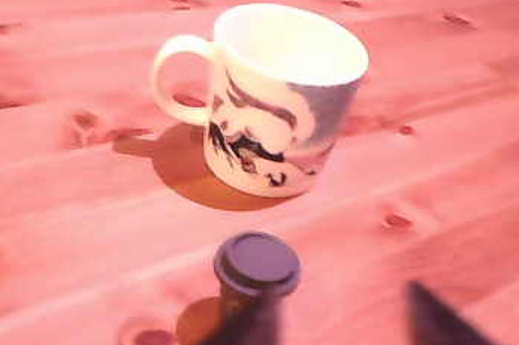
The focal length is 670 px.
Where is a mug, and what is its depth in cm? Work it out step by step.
Position in the image: (260, 133)
Edges: (158, 51), (338, 128)
Apparent size = sqrt((338 - 158)^2 + (128 - 51)^2) = 196 px
Real size: about 10.2 cm
Depth = focal length * real size / apparent size = 670 * 10.2 / 196 = 34.9 cm
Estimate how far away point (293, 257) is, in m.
0.288
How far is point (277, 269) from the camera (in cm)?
27.7
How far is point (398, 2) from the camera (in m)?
0.663
